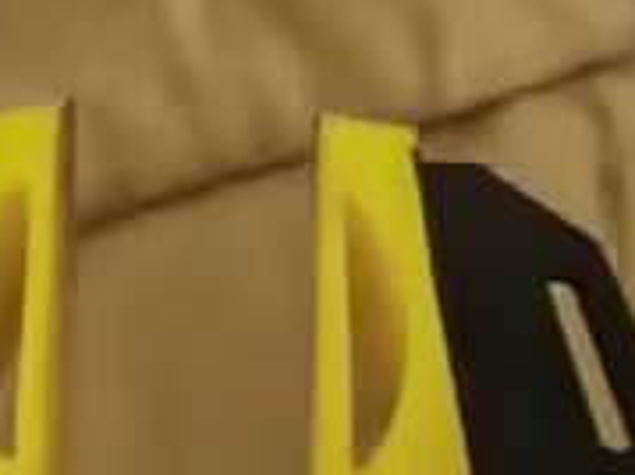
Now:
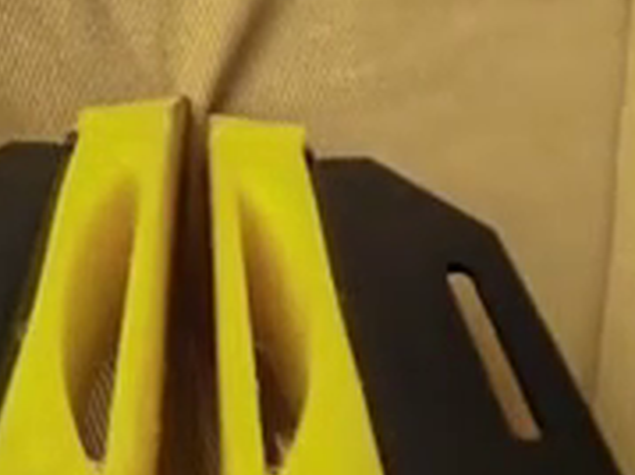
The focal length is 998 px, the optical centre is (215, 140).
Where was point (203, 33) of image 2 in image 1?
out of view
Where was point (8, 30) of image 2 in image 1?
out of view
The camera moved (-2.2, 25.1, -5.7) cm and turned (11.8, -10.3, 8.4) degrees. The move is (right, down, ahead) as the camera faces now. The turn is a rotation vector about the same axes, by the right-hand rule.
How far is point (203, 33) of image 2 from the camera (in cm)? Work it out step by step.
Match in image 1: out of view, so can't triangulate
Estimated depth ≈ 22.3 cm
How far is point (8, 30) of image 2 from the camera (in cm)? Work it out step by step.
Match in image 1: out of view, so can't triangulate
Estimated depth ≈ 20.0 cm
